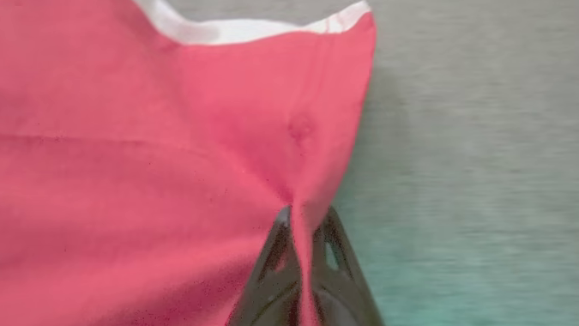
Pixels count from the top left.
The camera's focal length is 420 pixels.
Which of point (106, 20) and point (340, 302) is at the greater distance from the camera?
Answer:
point (106, 20)
what is distance of point (293, 57) to the camera
Report lengths in mm. Roughly is fine. Digits only.
Answer:
168
What distance separates point (176, 62) from the camera? Report lengths in mm. Roughly is fine. Digits only.
Answer:
198
Point (262, 75) is how far from the camera? Report lengths in mm. Roughly is fine. Digits only.
Answer:
165
Point (92, 11) is less than 340 millimetres from camera, true? (yes/no)
Answer:
Yes.
